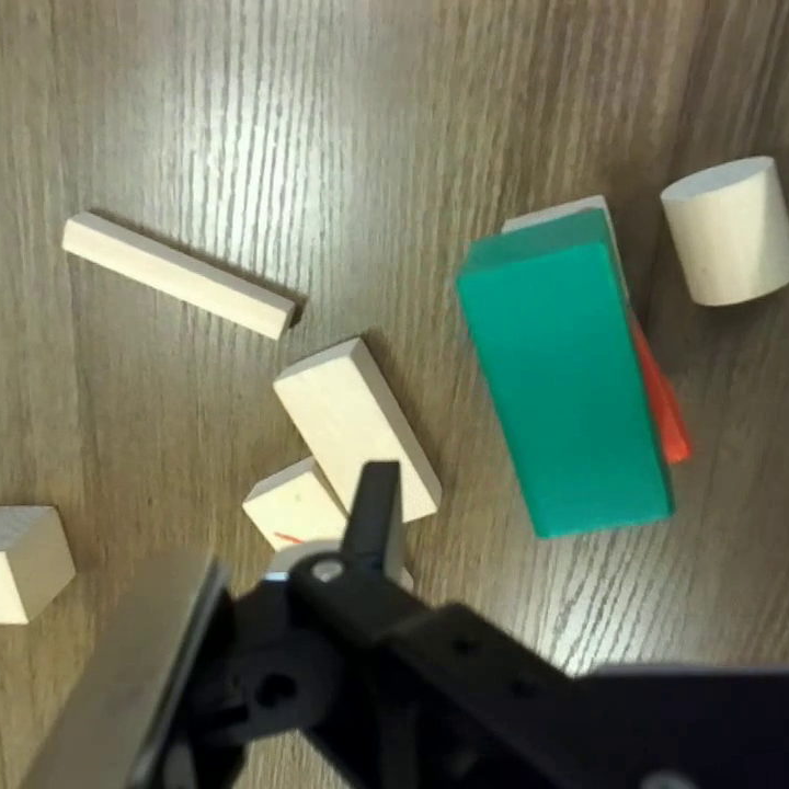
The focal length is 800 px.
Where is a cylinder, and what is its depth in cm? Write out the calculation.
Pixel: (732, 240)
Edges: (675, 250), (788, 216)
Size in the image = √((788 - 675)² + (250 - 216)²) = 118 px
Physical size ≈ 2.9 cm
Distance from the camera = focal length × physical size / size in the image = 800 × 2.9 / 118 = 19.7 cm
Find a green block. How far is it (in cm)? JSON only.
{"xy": [565, 382], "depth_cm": 15.8}
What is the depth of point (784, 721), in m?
0.088
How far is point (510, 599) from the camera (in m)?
0.298
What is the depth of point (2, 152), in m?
0.244
